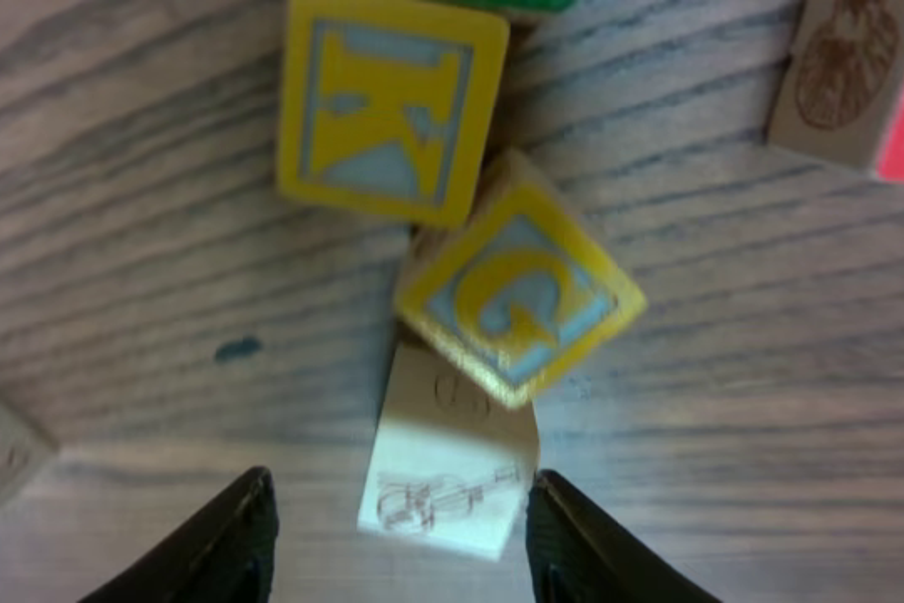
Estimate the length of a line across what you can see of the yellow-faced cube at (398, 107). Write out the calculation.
Real size ≈ 2.9 cm
Opposite edges: (283, 87), (487, 124)
Apparent size = √((487 − 283)² + (124 − 87)²) = 207 px
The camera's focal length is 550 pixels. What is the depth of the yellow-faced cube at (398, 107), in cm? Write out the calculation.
Depth = focal length × real size ÷ apparent size = 550 × 2.9 ÷ 207 = 7.7 cm
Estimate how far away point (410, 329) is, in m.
0.124
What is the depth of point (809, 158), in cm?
8.7
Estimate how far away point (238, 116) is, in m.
0.110
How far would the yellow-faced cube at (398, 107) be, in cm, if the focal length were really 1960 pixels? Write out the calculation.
Depth = focal length × real size ÷ apparent size = 1960 × 2.9 ÷ 207 = 27.5 cm
